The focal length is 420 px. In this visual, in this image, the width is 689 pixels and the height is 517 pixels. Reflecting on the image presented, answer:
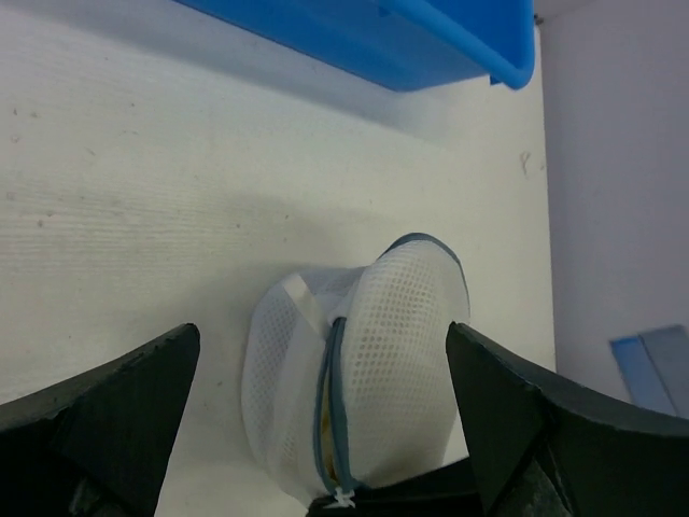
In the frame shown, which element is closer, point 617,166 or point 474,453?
point 474,453

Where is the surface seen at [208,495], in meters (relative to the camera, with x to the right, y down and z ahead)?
(-0.095, 0.155, 0.275)

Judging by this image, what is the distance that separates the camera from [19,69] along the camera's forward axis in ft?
0.71

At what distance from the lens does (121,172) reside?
248mm

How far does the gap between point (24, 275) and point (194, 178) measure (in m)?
0.11

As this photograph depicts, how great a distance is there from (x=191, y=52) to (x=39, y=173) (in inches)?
5.02

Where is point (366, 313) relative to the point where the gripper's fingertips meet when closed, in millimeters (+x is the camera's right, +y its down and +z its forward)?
(15, 0, 49)

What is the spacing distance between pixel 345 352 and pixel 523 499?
0.11 meters

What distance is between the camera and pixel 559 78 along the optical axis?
2.469 feet

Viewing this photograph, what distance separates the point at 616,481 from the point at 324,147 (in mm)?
336

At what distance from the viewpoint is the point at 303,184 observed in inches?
13.54

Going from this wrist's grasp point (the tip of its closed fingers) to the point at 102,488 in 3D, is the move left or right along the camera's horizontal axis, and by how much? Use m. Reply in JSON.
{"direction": "left", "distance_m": 0.045}

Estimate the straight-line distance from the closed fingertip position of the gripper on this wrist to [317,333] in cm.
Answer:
6.0

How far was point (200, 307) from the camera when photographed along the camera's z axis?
0.913ft

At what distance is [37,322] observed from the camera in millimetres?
216

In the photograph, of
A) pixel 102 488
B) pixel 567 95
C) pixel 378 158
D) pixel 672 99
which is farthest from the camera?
pixel 567 95

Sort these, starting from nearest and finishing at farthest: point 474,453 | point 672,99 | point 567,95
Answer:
point 474,453, point 672,99, point 567,95

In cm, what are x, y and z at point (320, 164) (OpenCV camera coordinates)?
(-2.7, -8.3, 35.9)

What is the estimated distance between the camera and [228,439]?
287 mm

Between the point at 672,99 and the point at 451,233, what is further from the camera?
the point at 672,99

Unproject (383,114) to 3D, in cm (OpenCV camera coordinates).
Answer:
(3.2, -14.8, 42.1)

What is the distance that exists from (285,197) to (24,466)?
27.8 centimetres

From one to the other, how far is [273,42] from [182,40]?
3.08 inches

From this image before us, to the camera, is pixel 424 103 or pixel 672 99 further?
pixel 672 99

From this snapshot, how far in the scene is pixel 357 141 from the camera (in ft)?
1.29

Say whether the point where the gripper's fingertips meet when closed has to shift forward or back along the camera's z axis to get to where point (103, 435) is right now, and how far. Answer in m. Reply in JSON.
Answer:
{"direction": "back", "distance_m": 0.060}

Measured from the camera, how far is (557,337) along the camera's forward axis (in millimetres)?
750
